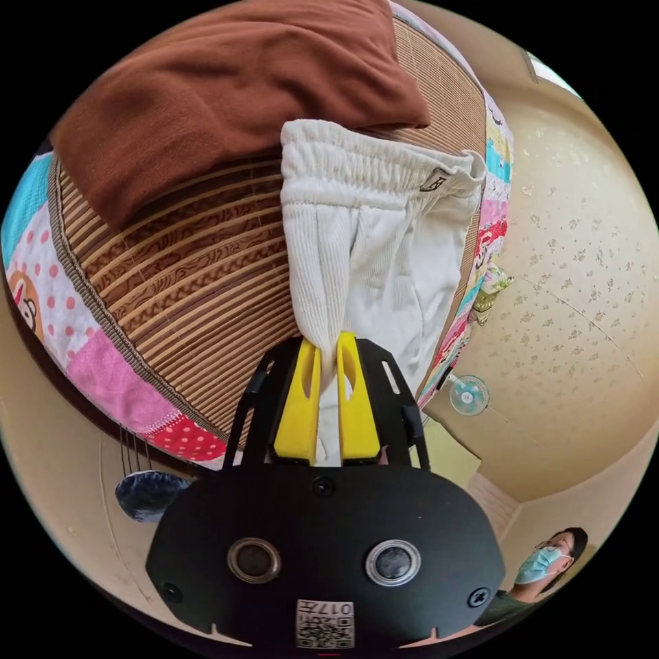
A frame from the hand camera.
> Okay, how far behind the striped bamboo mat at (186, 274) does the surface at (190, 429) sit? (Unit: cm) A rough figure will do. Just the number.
5
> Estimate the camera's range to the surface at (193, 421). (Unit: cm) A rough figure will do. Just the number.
15
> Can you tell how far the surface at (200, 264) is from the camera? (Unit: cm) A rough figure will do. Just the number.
10
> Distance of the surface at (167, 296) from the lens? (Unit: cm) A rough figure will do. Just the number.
10
